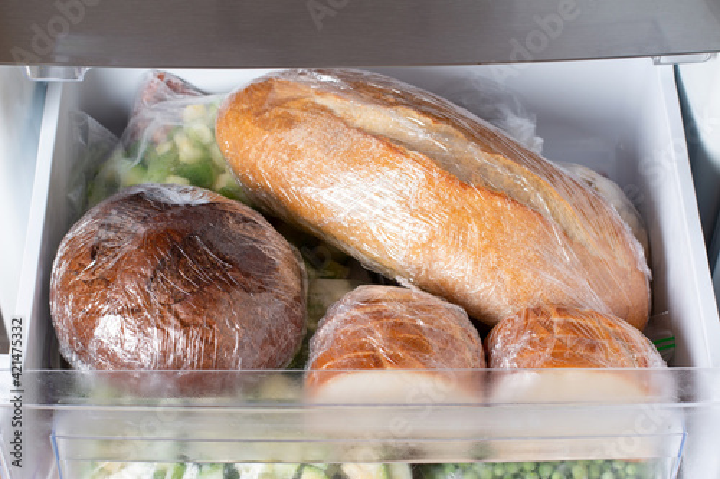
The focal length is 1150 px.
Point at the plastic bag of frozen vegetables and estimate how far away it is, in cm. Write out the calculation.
Position in the image: (246, 471)
Opposite edges: (79, 473), (411, 471)
Size in the image = sqrt((411 - 79)^2 + (473 - 471)^2) = 332 px
Actual size: about 19.3 cm
Distance from the camera = focal length * actual size / size in the image = 1150 * 19.3 / 332 = 66.9 cm
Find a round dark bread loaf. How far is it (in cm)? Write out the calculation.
Position in the image: (177, 285)
Opposite edges: (54, 276), (304, 294)
Size in the image = sqrt((304 - 54)^2 + (294 - 276)^2) = 251 px
Actual size: about 15.0 cm
Distance from the camera = focal length * actual size / size in the image = 1150 * 15.0 / 251 = 68.7 cm
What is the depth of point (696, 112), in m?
0.79
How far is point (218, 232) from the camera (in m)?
0.70
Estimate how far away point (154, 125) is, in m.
0.82
